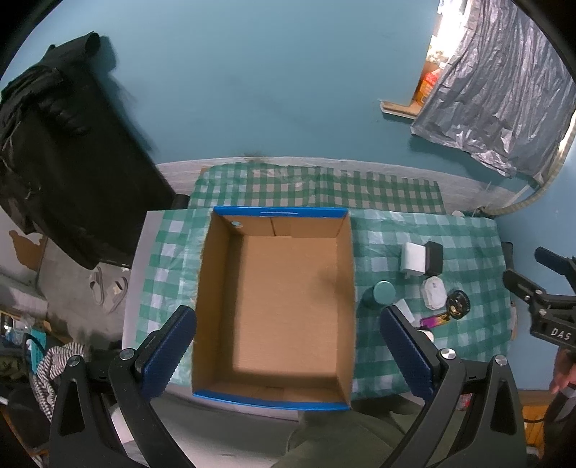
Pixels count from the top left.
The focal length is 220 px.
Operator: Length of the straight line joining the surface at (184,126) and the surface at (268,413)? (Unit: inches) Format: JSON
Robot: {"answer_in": 53.8}
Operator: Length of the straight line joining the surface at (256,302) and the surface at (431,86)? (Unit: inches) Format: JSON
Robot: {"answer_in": 32.8}
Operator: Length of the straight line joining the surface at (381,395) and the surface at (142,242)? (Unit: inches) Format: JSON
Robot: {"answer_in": 24.8}
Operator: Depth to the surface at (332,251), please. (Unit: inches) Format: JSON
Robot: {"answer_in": 17.1}
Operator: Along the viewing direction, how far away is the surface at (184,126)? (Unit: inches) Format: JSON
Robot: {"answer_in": 29.0}
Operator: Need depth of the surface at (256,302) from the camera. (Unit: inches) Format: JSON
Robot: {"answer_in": 15.9}
